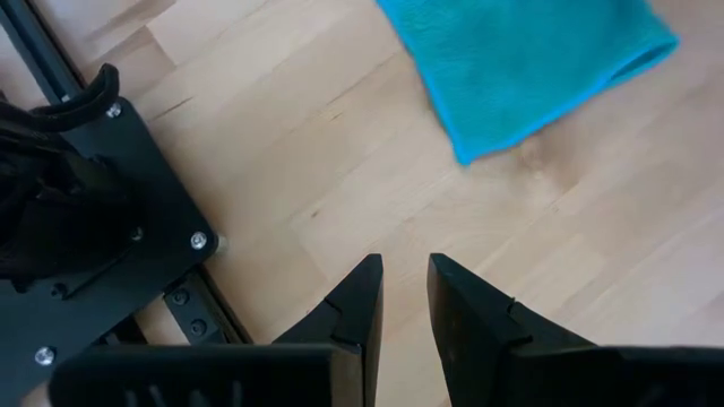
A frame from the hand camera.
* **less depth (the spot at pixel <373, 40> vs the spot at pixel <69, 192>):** the spot at pixel <69, 192>
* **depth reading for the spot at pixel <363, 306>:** 2.7 inches
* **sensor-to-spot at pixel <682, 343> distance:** 7.9 inches
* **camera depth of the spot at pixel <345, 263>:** 8.9 inches
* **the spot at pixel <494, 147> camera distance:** 9.2 inches
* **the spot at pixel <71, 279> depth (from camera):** 8.0 inches
